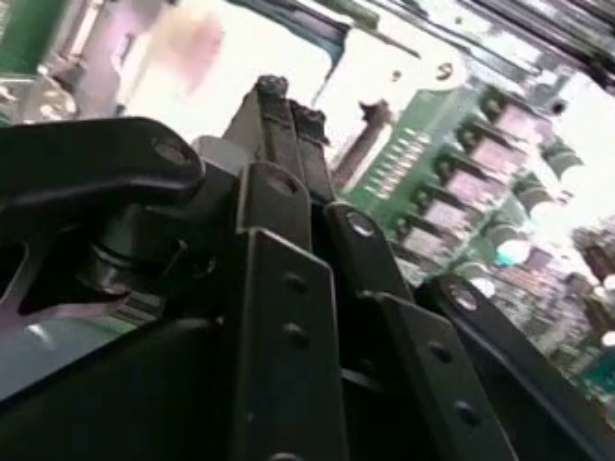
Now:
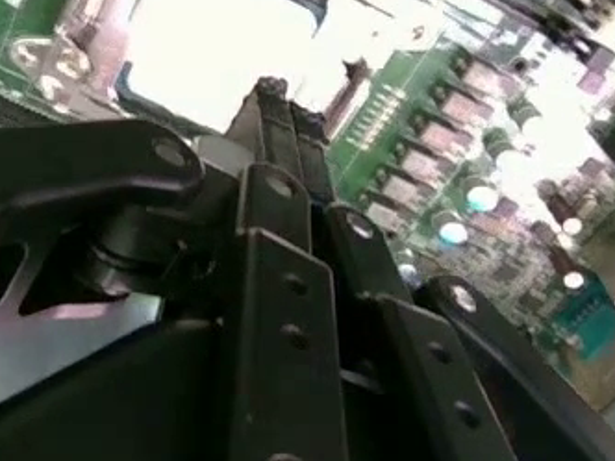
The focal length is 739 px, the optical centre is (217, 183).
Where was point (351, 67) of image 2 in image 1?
[369, 109]
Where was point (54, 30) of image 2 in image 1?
[37, 69]
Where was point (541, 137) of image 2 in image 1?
[579, 185]
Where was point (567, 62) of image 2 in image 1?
[613, 104]
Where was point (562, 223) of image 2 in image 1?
[601, 278]
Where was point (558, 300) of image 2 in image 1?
[593, 357]
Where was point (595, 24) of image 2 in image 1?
out of view
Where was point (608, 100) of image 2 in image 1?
out of view
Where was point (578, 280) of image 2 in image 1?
out of view
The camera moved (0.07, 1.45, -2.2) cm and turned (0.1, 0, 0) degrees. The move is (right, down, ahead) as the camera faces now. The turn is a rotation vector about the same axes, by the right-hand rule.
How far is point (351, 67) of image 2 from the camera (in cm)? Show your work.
Same point in image 1: (369, 109)
Lens distortion: small
Corrected for the turn = (369, 109) rotated by (-0.1, 0, 0) degrees = (369, 110)
Disparity in y = 110 - 67 = 43 px
Pixels from centre = 110 - 183 = -73 px
Depth = (focal length * move down - pixels from centre * move ahead) / disparity = (739 * 1.45 - (-73) * (-2.2)) / 43 = (1071.55 - 160.6) / 43 = 910.95 / 43 = 21.2 cm
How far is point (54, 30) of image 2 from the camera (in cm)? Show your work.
Same point in image 1: (37, 69)
Lens distortion: small
Corrected for the turn = (37, 69) rotated by (-0.1, 0, 0) degrees = (37, 70)
Disparity in y = 70 - 30 = 40 px
Pixels from centre = 70 - 183 = -113 px
Depth = (focal length * move down - pixels from centre * move ahead) / disparity = (739 * 1.45 - (-113) * (-2.2)) / 40 = (1071.55 - 248.6) / 40 = 822.95 / 40 = 20.6 cm
